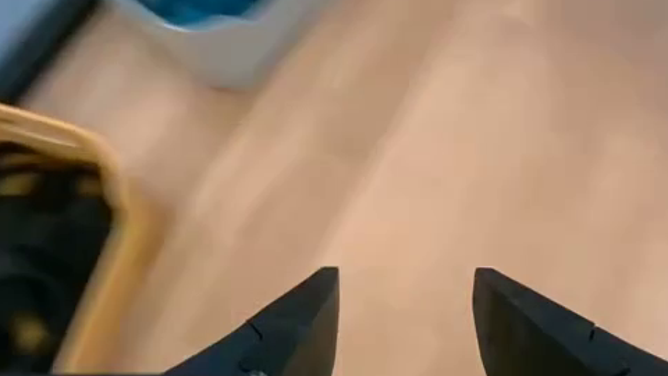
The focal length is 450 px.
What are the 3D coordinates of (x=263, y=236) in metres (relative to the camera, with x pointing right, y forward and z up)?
(-0.045, 0.295, -0.031)

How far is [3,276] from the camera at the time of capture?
25.9 cm

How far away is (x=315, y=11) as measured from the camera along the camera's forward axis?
33.5cm

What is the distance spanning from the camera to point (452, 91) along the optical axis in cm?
31.6

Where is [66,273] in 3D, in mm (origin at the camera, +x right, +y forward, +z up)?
(-151, 264, -49)

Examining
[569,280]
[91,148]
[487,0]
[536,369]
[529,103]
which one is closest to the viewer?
[536,369]

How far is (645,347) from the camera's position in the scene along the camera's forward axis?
0.26m

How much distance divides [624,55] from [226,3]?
27.9cm

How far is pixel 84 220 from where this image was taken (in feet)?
0.91

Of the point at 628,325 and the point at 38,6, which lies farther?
the point at 38,6

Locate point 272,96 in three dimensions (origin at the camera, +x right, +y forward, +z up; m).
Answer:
(-0.042, 0.323, 0.063)

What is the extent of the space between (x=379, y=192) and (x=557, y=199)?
0.12 meters

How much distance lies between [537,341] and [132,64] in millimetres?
339

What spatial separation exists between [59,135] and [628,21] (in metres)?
0.38

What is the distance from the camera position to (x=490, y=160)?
0.984 ft

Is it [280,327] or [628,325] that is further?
[628,325]

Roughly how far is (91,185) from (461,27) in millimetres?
272

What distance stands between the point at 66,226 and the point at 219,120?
0.11m

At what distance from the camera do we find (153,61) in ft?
1.10

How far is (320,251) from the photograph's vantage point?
0.952 ft

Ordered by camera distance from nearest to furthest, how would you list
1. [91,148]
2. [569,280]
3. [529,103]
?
[91,148] < [569,280] < [529,103]

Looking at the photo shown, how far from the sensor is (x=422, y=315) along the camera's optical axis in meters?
0.27

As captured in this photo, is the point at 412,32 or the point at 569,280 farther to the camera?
the point at 412,32
